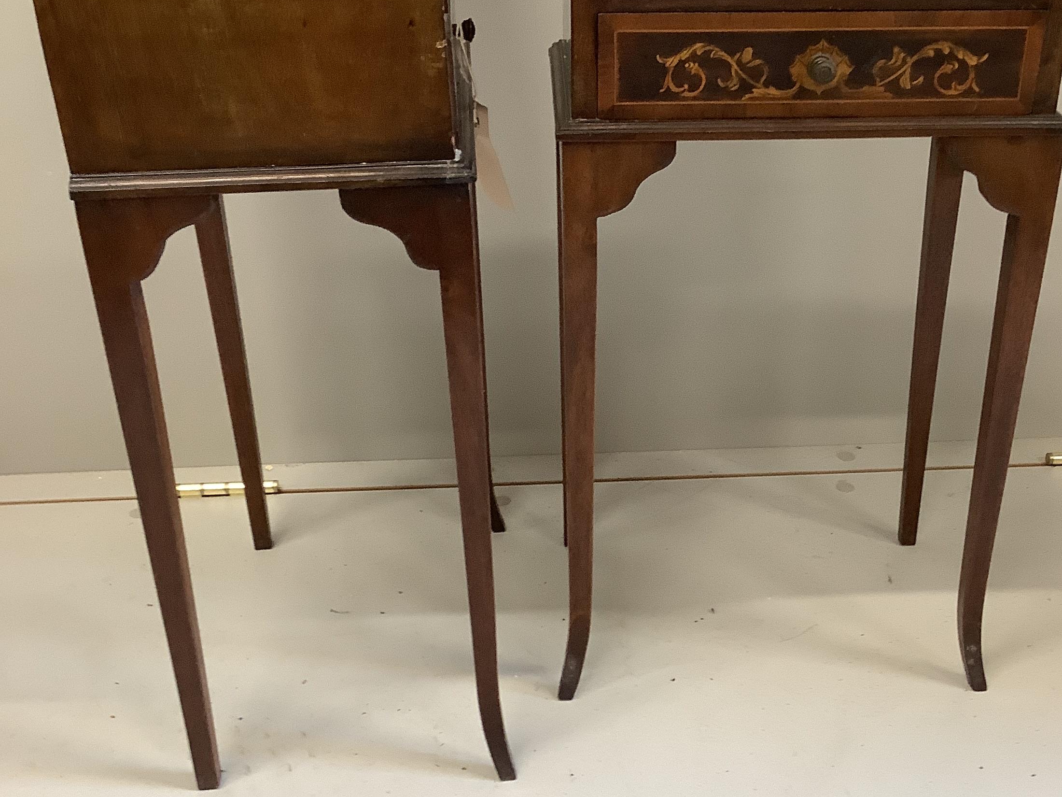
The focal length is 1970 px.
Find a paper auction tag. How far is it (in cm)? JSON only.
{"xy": [489, 163], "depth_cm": 147.9}
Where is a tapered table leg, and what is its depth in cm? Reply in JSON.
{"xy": [148, 434], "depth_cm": 145.6}
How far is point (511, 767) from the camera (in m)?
1.59
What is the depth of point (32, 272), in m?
1.95
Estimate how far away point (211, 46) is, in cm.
132.1
